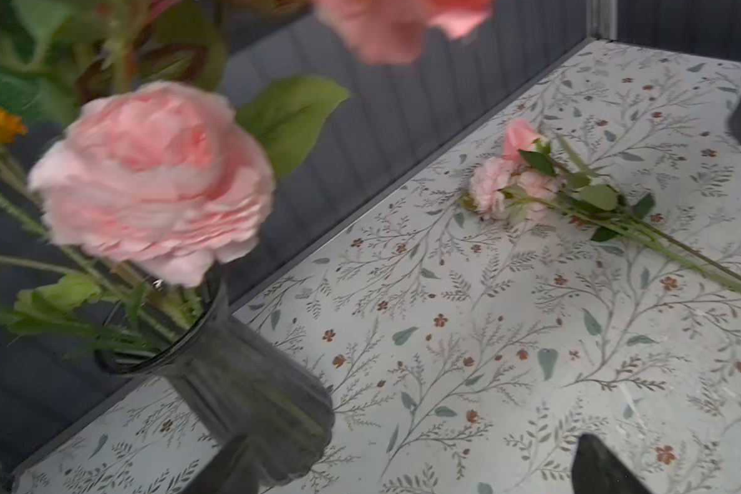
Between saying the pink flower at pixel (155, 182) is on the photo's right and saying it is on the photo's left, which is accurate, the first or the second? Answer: the second
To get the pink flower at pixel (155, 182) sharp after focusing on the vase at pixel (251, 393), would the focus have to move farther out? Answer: no
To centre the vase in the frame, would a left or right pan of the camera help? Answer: left
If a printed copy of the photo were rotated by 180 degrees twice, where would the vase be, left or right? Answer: left
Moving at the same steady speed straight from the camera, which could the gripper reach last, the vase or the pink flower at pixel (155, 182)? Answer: the vase
